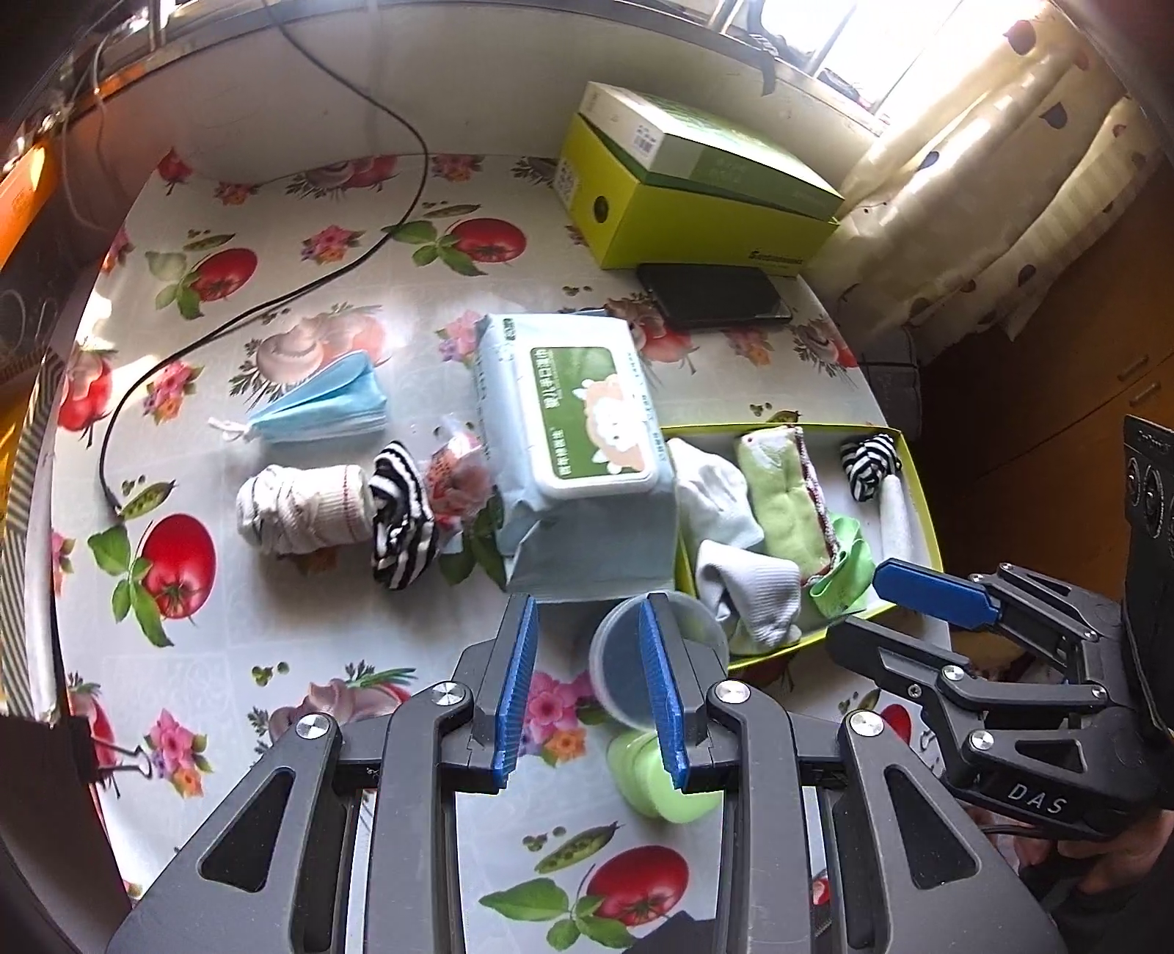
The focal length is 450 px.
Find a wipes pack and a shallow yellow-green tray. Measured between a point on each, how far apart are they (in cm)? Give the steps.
Wipes pack: pixel (580, 448), depth ≈ 22.0 cm
Shallow yellow-green tray: pixel (916, 502), depth ≈ 35.0 cm
Offset across the image ≈ 32.5 cm
Depth offset = 35.0 - 22.0 = 13.0 cm
Total distance = √(offset across the image² + depth offset²) = √(32.5² + 13.0²) = 35.0 cm
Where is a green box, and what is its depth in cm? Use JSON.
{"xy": [698, 191], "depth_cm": 30.2}
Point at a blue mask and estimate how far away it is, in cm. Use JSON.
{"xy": [327, 404], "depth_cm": 23.3}
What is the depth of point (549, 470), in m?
0.212
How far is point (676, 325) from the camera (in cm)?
36.1
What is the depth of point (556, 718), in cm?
23.4
